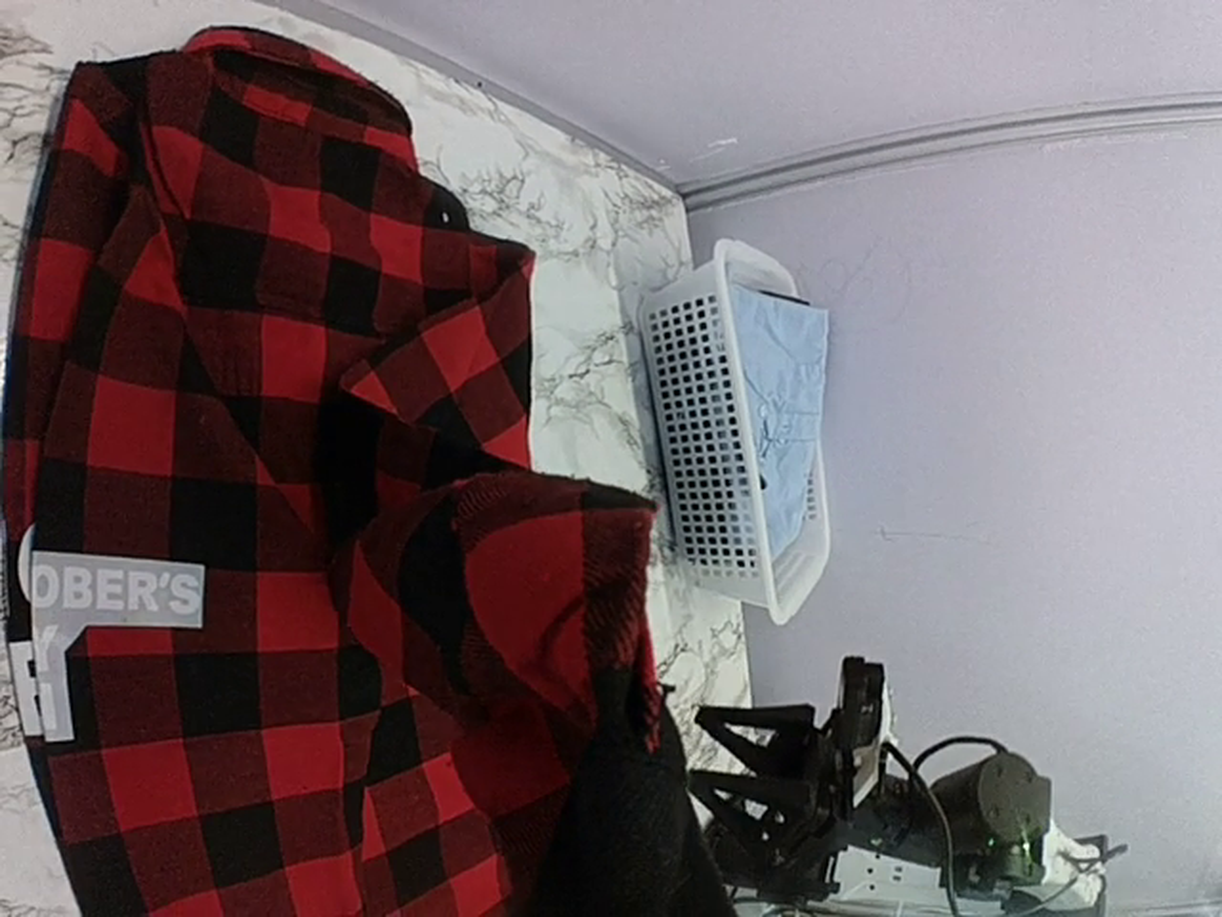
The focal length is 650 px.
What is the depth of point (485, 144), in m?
0.43
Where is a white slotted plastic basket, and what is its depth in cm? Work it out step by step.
Location: (697, 383)
Edges: (710, 261), (766, 608)
Size in the image = sqrt((766 - 710)^2 + (608 - 261)^2) = 351 px
Physical size ≈ 30.3 cm
Depth = focal length * physical size / size in the image = 650 * 30.3 / 351 = 56.1 cm
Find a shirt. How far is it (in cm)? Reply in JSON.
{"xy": [270, 352], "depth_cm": 26.8}
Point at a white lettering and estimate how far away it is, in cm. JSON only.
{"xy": [107, 577], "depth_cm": 19.1}
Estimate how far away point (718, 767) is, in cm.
66.4
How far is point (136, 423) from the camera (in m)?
0.21
